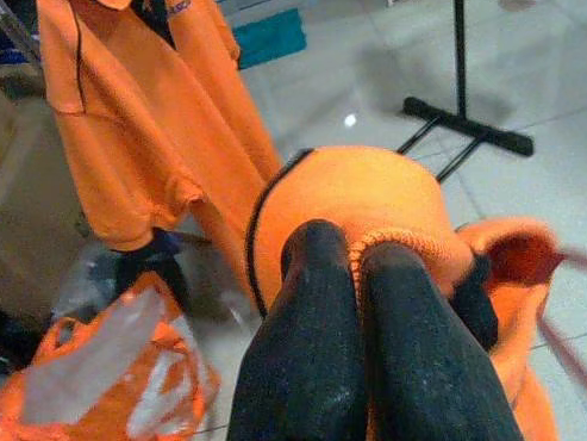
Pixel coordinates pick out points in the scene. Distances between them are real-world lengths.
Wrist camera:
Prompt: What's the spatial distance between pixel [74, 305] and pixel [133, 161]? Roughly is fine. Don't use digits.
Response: twenty inches

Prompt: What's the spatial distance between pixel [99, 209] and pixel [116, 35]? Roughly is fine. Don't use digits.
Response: eight inches

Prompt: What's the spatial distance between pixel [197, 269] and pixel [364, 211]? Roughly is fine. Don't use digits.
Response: forty-two inches

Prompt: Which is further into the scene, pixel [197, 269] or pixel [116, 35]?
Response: pixel [197, 269]

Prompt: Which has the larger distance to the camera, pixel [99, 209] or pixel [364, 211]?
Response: pixel [99, 209]

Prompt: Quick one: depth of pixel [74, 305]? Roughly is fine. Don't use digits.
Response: thirty-seven inches

